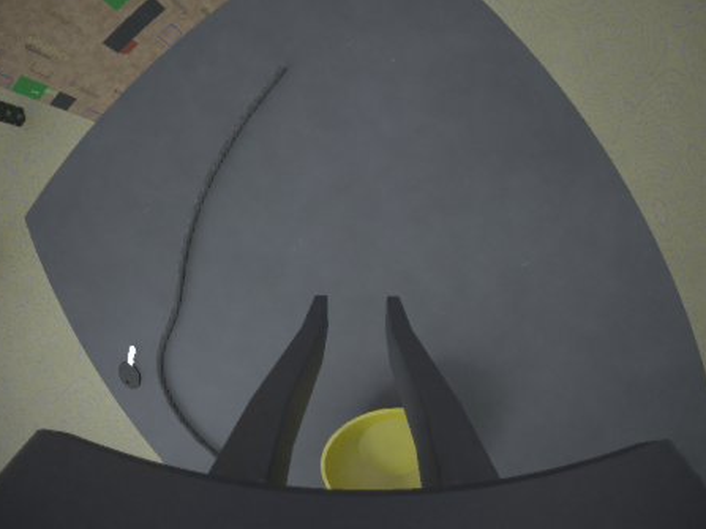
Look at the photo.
Does the TCP fall short of the key seen at [130, 371] after 6.9 centimeters along its heading?
Answer:
Yes
How far do I need to slide sideways to line up with the key seen at [130, 371]? No need to be exact.
Answer:
Left 22 centimeters
Would the hand remain short of the bowl seen at [371, 453] following a 12 centimeters forward move along its axis?
Answer:
No
What is the separation between the fingertips and the spot at [389, 266]? No need to be exact.
Answer:
12 centimeters
Estimate how far the spot at [566, 213] sits to the left or right of the gripper tips. No need to be exact.
Answer:
Right 17 centimeters
How much more forward travel do the fingers need to be level with the spot at [566, 213]? No need to be exact.
Answer:
11 centimeters
To get the bowl seen at [371, 453] straight ahead of the gripper, up or down in its camera view?
Answer:
Down
